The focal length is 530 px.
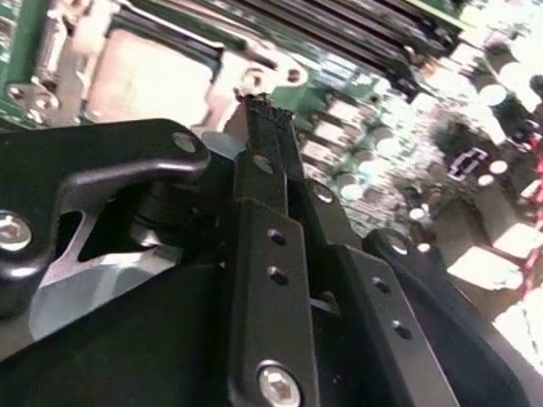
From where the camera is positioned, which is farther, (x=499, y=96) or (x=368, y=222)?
(x=368, y=222)

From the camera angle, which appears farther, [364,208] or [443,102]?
[364,208]

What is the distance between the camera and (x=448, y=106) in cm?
20.4

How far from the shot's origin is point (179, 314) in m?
0.077

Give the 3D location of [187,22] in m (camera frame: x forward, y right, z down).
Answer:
(0.179, -0.029, -0.064)

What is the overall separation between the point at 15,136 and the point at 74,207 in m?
0.015

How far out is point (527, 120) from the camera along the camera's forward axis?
0.193 meters

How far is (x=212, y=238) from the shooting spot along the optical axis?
0.104 meters

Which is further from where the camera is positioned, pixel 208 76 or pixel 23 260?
pixel 208 76

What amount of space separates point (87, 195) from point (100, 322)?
0.028 metres

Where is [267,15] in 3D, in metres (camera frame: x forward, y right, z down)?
(0.176, -0.001, -0.064)

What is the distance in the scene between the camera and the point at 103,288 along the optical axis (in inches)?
9.37

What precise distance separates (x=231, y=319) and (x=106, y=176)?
0.118ft

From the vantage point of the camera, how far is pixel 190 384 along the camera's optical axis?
0.068 meters

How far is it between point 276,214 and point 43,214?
43mm

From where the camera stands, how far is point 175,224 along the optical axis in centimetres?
11.0

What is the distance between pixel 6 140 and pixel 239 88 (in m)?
0.121

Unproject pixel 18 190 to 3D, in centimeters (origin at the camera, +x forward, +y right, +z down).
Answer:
(7.6, -3.8, -0.2)

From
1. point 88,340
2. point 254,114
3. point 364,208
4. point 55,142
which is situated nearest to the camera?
point 88,340

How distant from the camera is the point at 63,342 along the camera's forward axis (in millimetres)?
65

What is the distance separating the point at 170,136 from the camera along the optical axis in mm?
109

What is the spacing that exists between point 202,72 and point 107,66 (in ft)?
0.114

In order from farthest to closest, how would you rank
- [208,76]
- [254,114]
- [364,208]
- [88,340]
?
[364,208] → [208,76] → [254,114] → [88,340]
